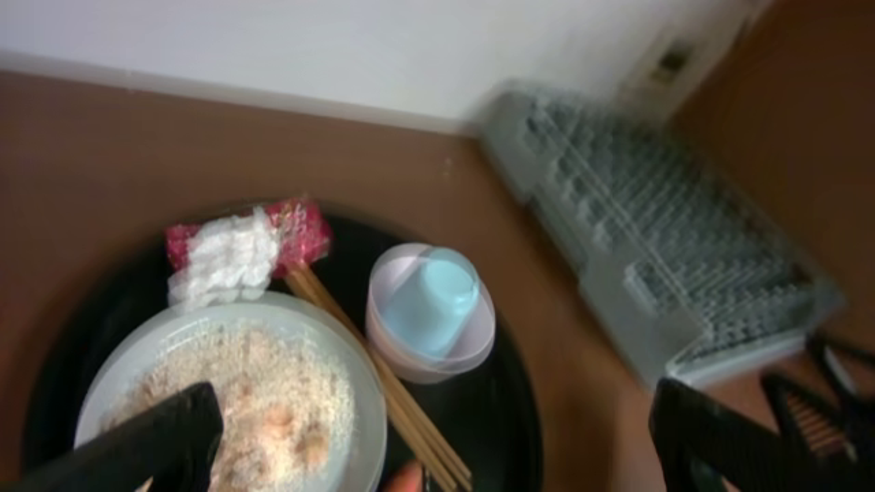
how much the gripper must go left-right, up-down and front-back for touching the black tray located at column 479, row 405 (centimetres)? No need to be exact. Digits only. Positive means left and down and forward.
(-4, 23, 23)
